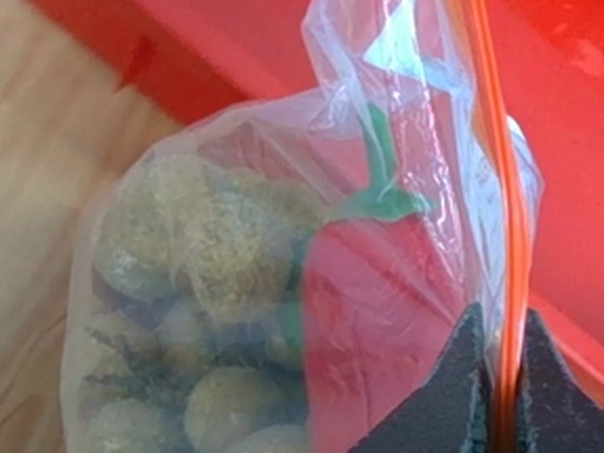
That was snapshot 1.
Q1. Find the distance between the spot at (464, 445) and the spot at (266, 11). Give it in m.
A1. about 0.355 m

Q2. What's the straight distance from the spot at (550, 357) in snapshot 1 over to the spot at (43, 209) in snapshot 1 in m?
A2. about 0.273 m

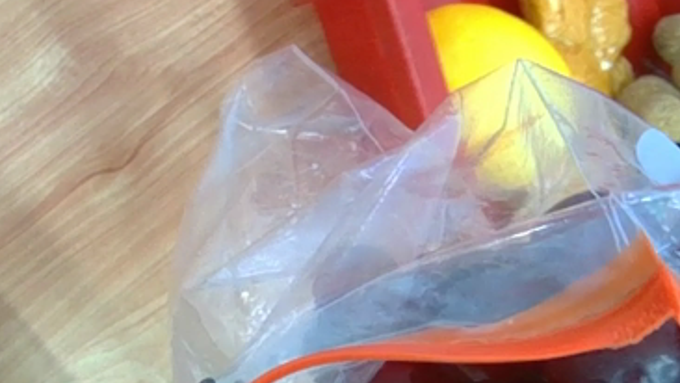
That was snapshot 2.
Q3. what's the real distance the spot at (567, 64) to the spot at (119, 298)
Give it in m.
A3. about 0.220 m

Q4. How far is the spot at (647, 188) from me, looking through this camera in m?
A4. about 0.131 m

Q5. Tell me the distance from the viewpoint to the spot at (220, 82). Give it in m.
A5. about 0.327 m

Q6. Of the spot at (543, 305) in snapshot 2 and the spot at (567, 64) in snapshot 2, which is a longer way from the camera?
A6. the spot at (567, 64) in snapshot 2

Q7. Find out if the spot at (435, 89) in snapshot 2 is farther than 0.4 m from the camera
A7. nope

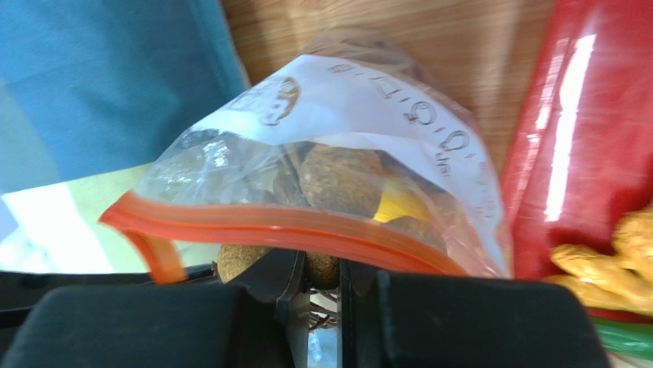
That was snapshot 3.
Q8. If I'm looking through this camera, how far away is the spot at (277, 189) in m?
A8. about 0.106 m

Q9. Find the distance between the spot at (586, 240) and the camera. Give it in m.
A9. about 0.257 m

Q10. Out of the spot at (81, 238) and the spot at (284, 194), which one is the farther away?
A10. the spot at (81, 238)

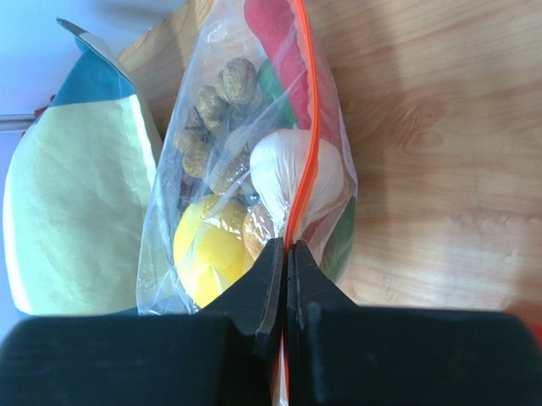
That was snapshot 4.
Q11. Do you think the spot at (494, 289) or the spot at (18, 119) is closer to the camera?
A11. the spot at (494, 289)

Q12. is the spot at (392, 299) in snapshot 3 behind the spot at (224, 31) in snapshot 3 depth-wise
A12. nope

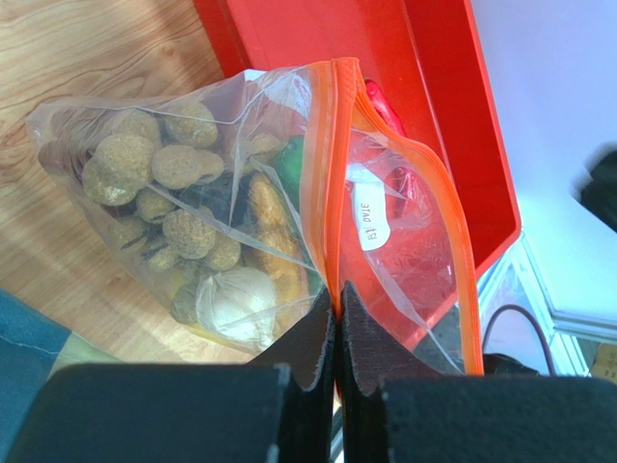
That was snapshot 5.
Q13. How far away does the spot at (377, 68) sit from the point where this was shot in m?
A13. about 0.463 m

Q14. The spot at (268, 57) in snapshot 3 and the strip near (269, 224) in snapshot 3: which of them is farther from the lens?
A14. the spot at (268, 57) in snapshot 3

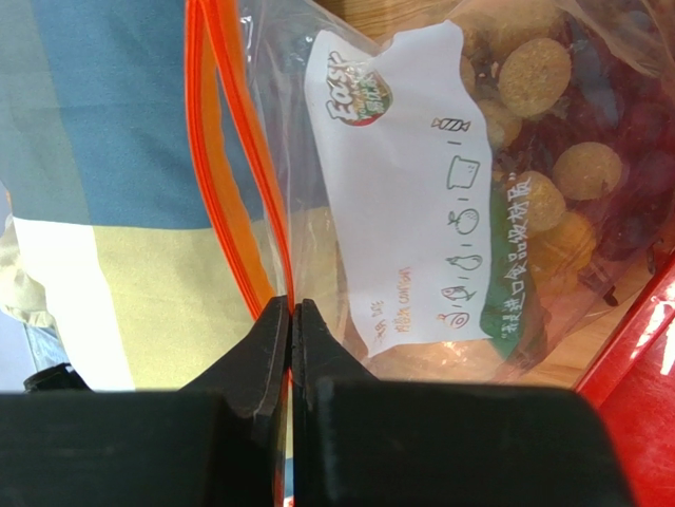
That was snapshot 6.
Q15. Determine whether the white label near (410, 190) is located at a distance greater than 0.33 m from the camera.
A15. nope

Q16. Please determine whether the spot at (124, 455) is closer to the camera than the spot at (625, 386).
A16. yep

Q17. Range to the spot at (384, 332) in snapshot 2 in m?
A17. about 0.125 m

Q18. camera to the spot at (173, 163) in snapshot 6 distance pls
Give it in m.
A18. about 0.263 m

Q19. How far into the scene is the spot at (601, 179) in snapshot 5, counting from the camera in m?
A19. about 0.143 m

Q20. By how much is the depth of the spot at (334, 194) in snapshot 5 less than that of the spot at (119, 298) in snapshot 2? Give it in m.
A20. 0.184 m

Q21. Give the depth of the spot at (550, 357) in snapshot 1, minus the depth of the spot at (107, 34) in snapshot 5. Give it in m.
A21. -0.194 m

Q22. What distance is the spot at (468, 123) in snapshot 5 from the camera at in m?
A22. about 0.494 m

